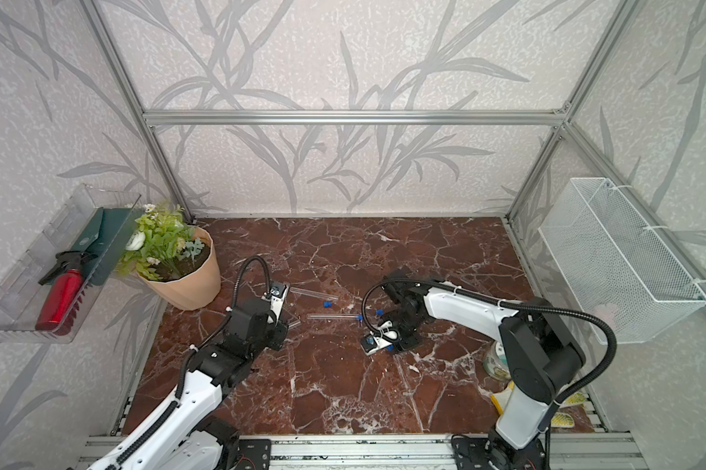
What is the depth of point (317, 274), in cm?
106.8
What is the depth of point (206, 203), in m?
1.23
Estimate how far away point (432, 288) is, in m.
0.67
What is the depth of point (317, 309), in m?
0.99
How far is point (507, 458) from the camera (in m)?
0.65
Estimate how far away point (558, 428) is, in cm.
79.1
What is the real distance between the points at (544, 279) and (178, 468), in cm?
111.4
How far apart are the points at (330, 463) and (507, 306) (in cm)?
52.1
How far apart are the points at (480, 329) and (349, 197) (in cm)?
74.6
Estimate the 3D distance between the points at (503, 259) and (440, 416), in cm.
55.6
